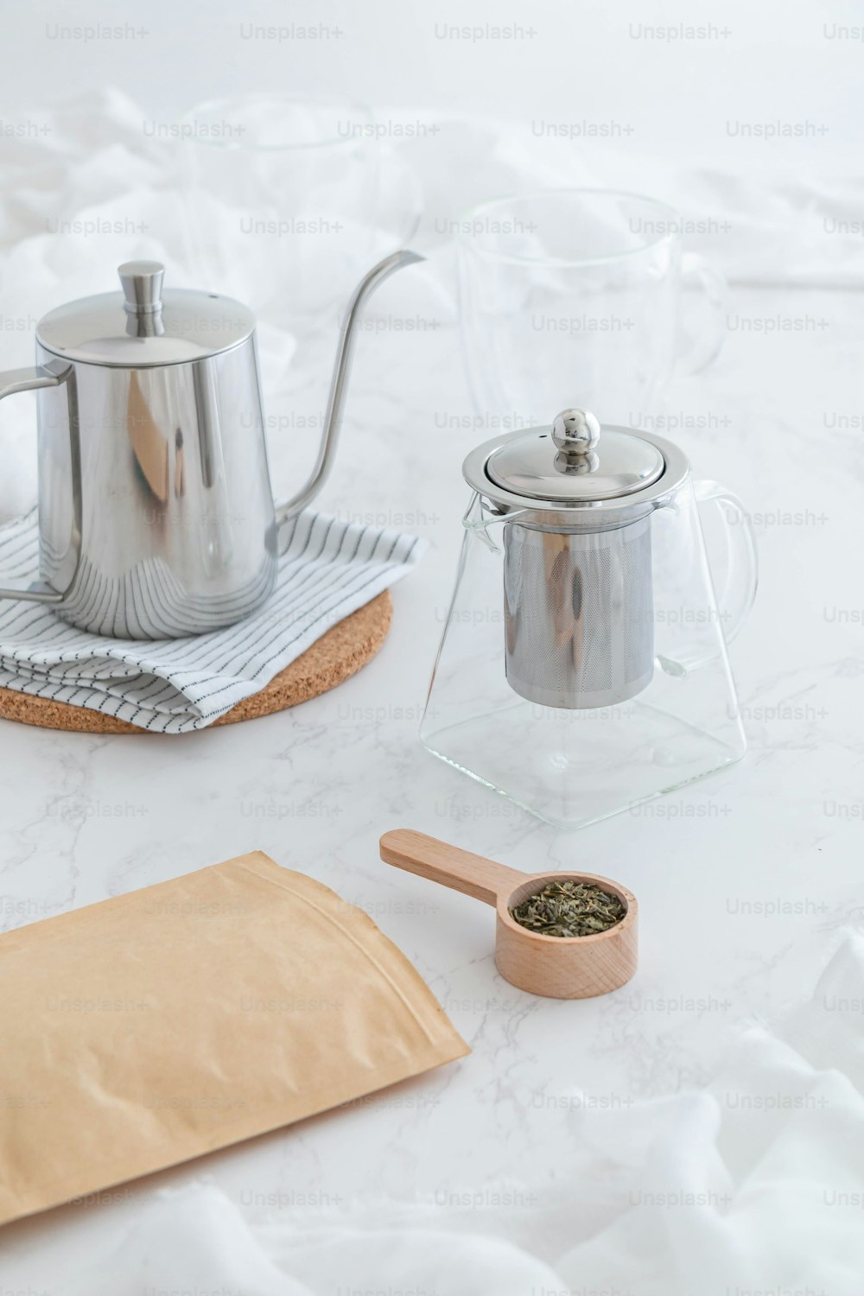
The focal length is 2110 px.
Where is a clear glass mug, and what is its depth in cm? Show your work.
Pixel: (581, 303)
Edges: (461, 295), (723, 311)
Apparent span = √((723 − 461)² + (311 − 295)²) = 262 px
Actual span ≈ 12.2 cm
Distance = focal length × actual span / apparent span = 2110 × 12.2 / 262 = 98.3 cm
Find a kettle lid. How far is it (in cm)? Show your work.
Pixel: (145, 323)
Edges: (36, 328), (254, 318)
Apparent span = √((254 − 36)² + (328 − 318)²) = 218 px
Actual span ≈ 8.1 cm
Distance = focal length × actual span / apparent span = 2110 × 8.1 / 218 = 78.4 cm
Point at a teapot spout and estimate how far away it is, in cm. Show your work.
Pixel: (341, 383)
Edges: (279, 523), (393, 253)
Apparent span = √((393 − 279)² + (523 − 253)²) = 293 px
Actual span ≈ 11.8 cm
Distance = focal length × actual span / apparent span = 2110 × 11.8 / 293 = 85.0 cm
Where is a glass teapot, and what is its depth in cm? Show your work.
Pixel: (587, 624)
Edges: (575, 822), (594, 417)
Apparent span = √((594 − 575)² + (822 − 417)²) = 405 px
Actual span ≈ 14.5 cm
Distance = focal length × actual span / apparent span = 2110 × 14.5 / 405 = 75.5 cm
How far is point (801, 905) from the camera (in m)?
0.711
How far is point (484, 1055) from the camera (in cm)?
65.6
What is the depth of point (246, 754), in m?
0.799
